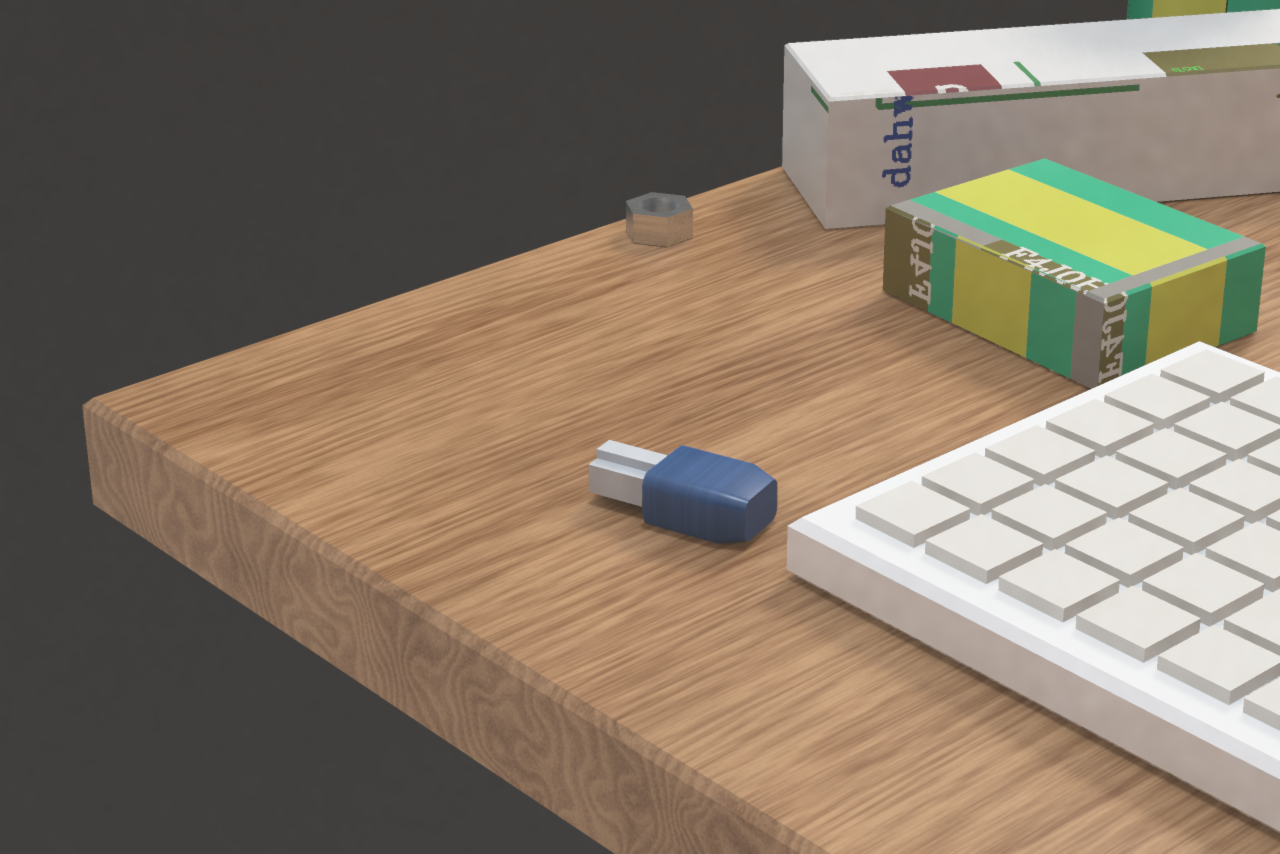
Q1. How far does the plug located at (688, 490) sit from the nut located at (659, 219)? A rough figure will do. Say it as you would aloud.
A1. Sixteen centimetres

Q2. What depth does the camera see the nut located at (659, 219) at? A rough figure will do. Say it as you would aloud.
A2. Sixty-eight centimetres

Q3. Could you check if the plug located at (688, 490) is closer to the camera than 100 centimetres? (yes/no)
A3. Yes

